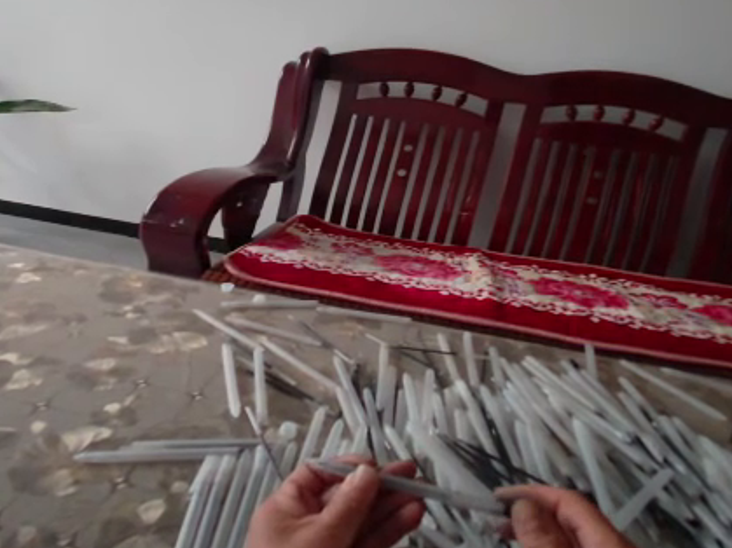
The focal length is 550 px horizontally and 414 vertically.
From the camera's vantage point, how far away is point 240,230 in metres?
1.309

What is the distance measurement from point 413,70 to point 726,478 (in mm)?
1268

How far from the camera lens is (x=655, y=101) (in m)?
1.302

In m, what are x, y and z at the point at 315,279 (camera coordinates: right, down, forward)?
(-0.096, 0.005, 1.095)

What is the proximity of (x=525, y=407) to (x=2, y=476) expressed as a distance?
0.437 metres

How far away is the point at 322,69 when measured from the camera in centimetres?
138.2

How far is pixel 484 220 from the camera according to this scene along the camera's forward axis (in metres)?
1.434

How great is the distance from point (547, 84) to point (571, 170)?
302 mm

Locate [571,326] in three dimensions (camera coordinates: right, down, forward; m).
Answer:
(0.358, 0.113, 0.993)

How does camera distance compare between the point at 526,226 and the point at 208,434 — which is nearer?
the point at 208,434

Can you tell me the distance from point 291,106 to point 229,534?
1.287 meters

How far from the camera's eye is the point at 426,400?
57.0 centimetres

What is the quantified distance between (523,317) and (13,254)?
817mm

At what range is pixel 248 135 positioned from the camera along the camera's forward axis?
4.995 ft

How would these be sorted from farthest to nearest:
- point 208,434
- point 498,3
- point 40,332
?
point 498,3 > point 40,332 > point 208,434

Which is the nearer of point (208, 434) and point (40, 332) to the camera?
point (208, 434)

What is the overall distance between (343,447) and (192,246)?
66.2cm

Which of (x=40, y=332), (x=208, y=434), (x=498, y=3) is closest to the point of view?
(x=208, y=434)

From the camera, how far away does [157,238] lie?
1.023 m

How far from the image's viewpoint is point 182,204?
1037mm

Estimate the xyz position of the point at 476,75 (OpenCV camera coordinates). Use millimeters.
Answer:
(292, -690, 1332)

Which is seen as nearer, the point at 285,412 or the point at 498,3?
the point at 285,412

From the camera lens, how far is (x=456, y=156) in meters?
1.399
